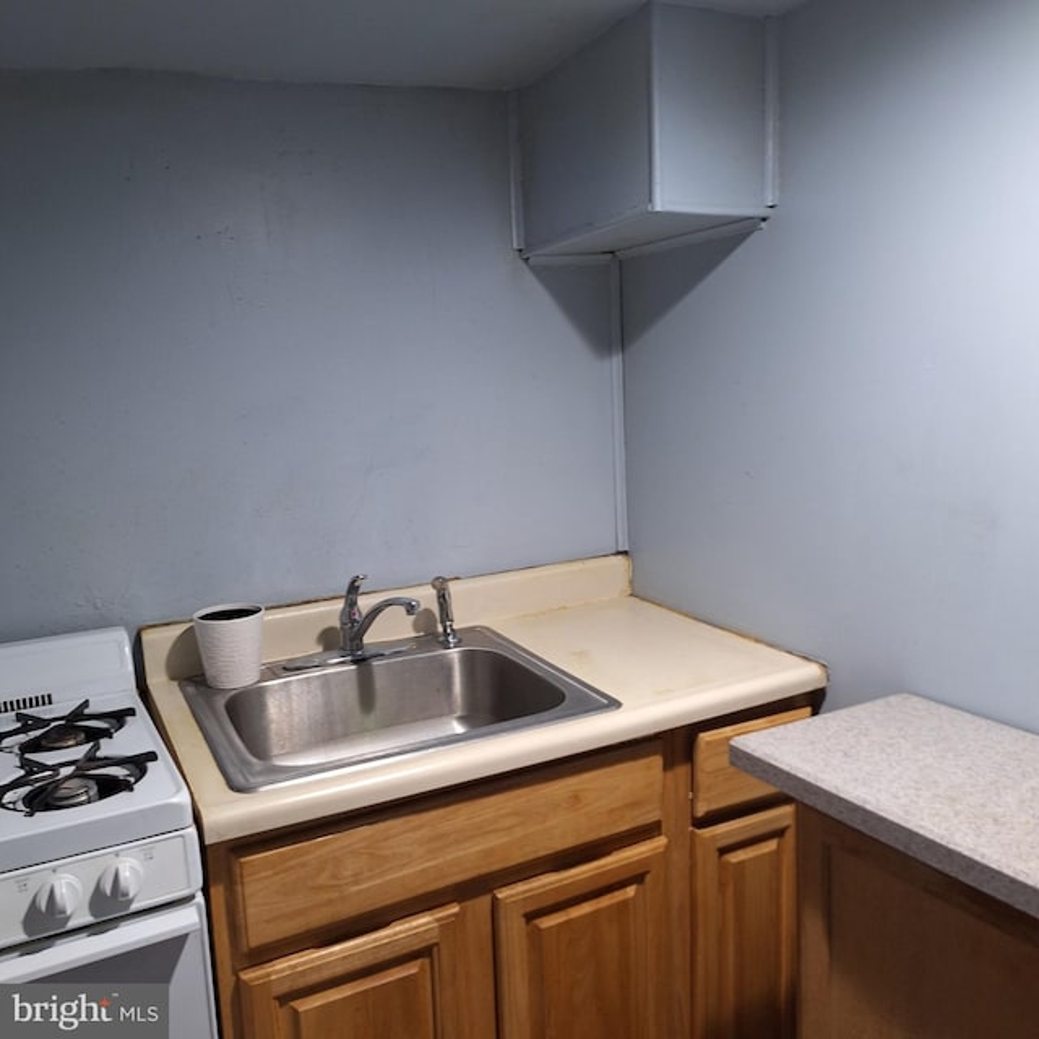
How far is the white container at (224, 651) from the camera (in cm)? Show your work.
Opposite edges: (229, 603), (229, 690)
True span ≈ 15.3 cm
Apparent span = 690 − 603 = 87 px
Focal length ≈ 930 px
Distance = focal length × true span ÷ apparent span = 930 × 15.3 ÷ 87 = 163.6 cm
